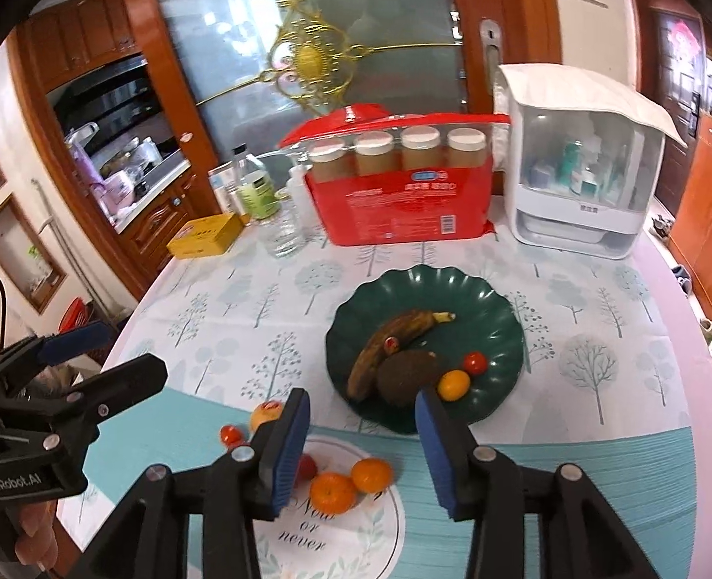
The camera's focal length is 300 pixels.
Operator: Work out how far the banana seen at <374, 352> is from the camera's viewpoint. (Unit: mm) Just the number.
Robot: 332
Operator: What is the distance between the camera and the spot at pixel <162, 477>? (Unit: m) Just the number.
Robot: 0.058
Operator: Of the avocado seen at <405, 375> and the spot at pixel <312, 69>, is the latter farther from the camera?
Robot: yes
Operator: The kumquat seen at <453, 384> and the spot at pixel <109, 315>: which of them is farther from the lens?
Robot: spot at pixel <109, 315>
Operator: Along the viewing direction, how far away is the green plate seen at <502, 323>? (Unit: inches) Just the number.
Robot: 13.6
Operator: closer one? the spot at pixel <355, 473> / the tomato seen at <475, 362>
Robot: spot at pixel <355, 473>
